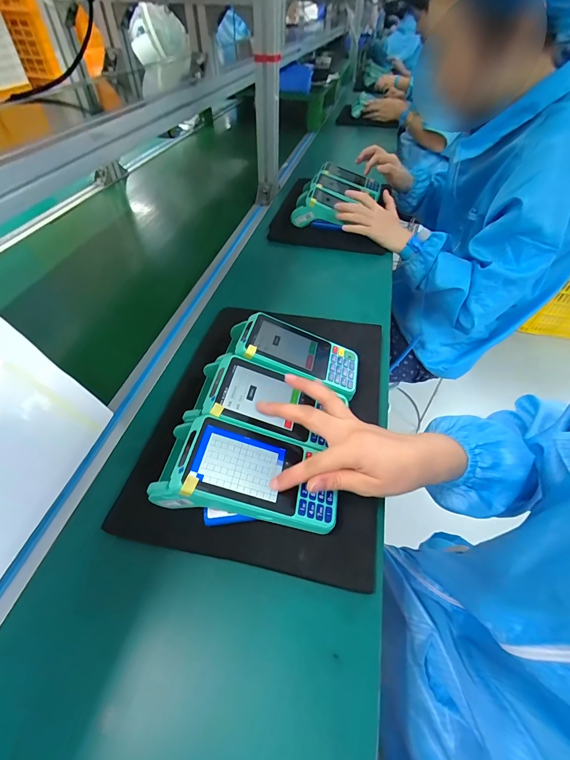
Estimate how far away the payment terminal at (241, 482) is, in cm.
30.3
